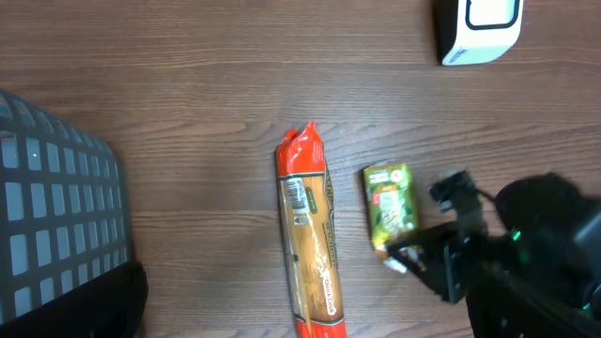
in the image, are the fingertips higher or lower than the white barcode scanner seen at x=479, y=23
lower
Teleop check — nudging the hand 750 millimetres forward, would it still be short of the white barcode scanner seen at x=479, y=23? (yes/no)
no
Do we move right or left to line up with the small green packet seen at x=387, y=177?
right
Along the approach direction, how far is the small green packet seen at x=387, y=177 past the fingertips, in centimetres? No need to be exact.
approx. 28 centimetres
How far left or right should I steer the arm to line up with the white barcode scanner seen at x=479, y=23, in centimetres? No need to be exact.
right by 23 centimetres
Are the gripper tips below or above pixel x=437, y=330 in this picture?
above
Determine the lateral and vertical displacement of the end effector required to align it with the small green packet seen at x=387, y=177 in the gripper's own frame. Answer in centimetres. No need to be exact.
right by 11 centimetres; down by 11 centimetres
